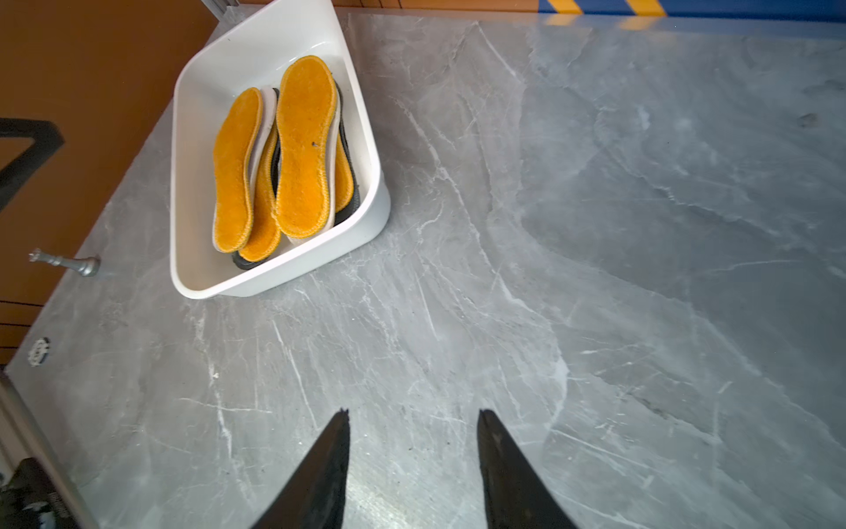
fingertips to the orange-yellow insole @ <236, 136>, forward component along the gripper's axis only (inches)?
13.4

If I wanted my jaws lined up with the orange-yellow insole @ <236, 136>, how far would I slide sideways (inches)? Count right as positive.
-9.1

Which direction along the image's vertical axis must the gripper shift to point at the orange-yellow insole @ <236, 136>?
up

